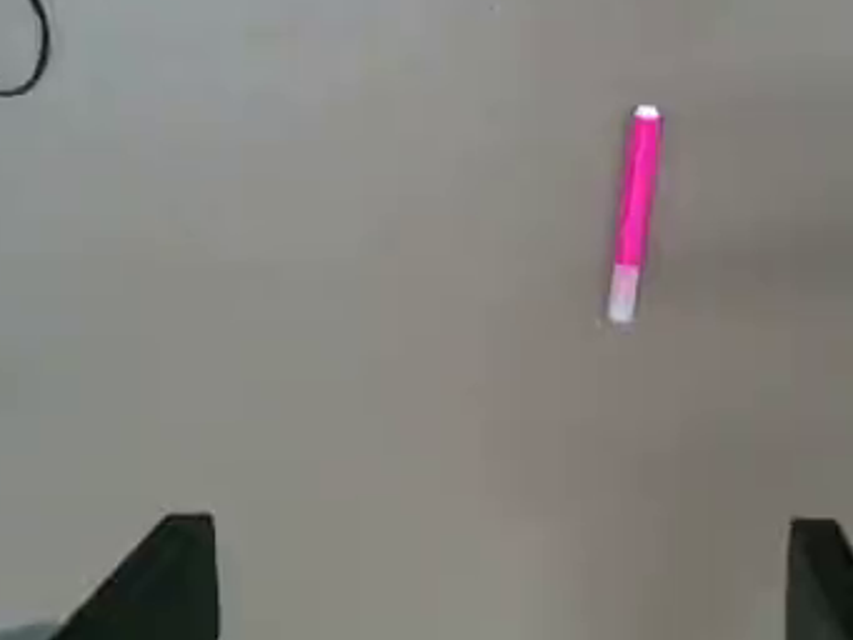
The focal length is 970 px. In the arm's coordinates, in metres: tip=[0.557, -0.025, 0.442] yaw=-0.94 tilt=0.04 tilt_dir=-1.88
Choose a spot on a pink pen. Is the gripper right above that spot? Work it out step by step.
Pink pen: at (631, 213)
Going straight down, the gripper lands at: (541, 187)
Gap right in the image ≈ 0.054 m
Gap up in the image ≈ -0.015 m
Image right, in the arm's axes = (cos(yaw), sin(yaw)) = (cos(-0.94), sin(-0.94)) = (0.590, -0.808)
Image up, in the arm's axes = (-sin(yaw), cos(yaw)) = (0.808, 0.590)
Move = gap right · image right + gap up · image up = 0.054 · (0.590, -0.808) + (-0.015) · (0.808, 0.590) = (0.020, -0.052) m
Target = tip + move = (0.557, -0.025) + (0.020, -0.052) = (0.577, -0.077) m
Distance to move = √(0.020² + (-0.052)²) = 0.056 m
Lined up (within 0.02 m)? 0.056 ≥ 0.02, so no
